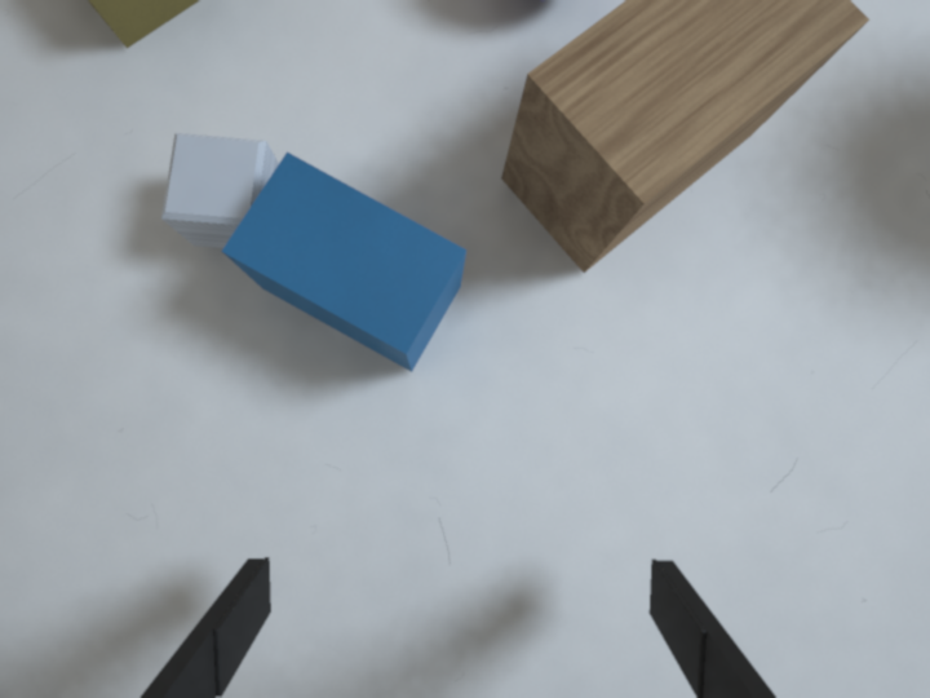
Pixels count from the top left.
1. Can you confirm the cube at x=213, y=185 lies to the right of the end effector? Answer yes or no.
no
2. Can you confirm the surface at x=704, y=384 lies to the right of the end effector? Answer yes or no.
yes
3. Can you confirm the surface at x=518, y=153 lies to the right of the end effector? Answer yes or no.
yes
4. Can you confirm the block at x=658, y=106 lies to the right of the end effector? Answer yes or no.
yes
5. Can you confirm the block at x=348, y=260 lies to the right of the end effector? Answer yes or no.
no
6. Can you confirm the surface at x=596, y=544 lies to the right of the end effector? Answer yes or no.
yes
